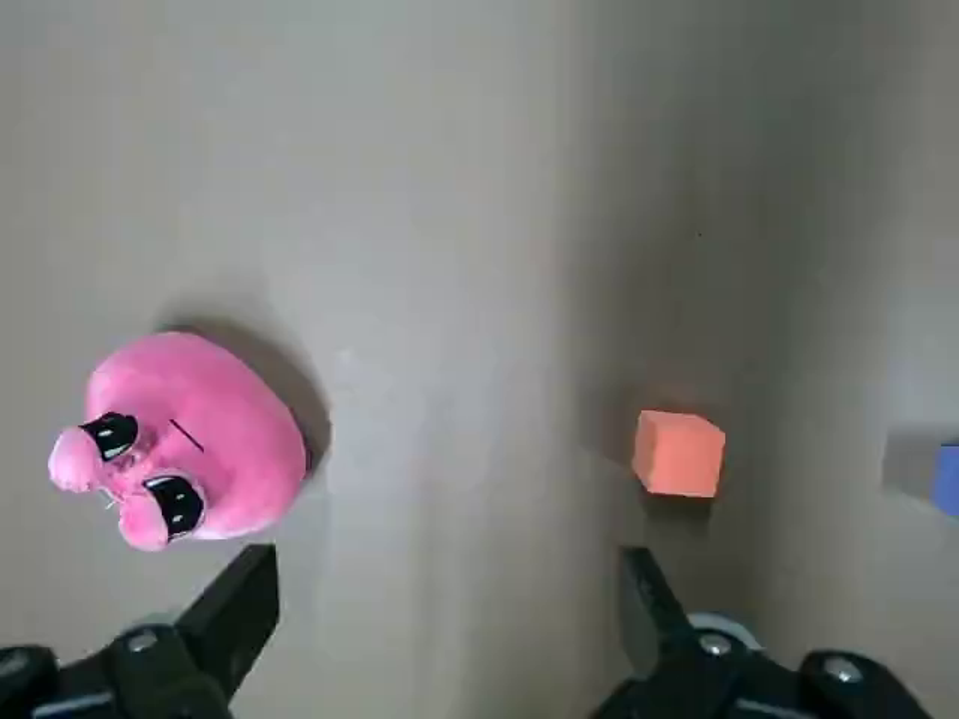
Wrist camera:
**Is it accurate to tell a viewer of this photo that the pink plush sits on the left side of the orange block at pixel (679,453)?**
yes

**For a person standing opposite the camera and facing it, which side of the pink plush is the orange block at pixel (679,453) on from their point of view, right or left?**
left

